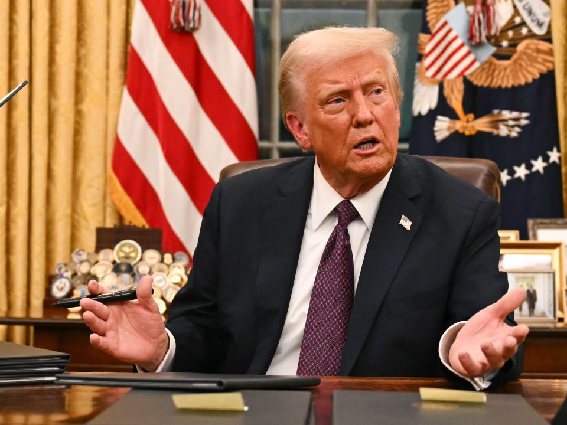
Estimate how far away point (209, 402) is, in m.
1.045
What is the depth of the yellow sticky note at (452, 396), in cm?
114.0
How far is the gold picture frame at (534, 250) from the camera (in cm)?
291.8
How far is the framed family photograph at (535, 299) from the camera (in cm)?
281.1
